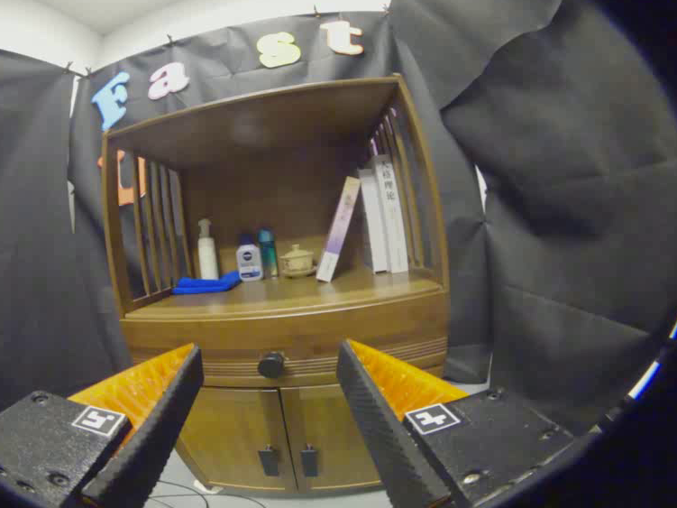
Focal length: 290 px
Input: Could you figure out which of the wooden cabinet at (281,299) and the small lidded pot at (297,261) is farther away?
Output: Probably the small lidded pot.
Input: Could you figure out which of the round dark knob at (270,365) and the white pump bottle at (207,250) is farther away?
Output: Probably the white pump bottle.
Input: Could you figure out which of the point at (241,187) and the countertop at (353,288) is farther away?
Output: Probably the point at (241,187).
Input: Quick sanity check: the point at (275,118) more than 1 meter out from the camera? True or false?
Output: false
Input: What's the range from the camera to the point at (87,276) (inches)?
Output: Approximately 37.9 inches.
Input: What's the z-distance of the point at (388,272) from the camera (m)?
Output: Around 0.588 meters.
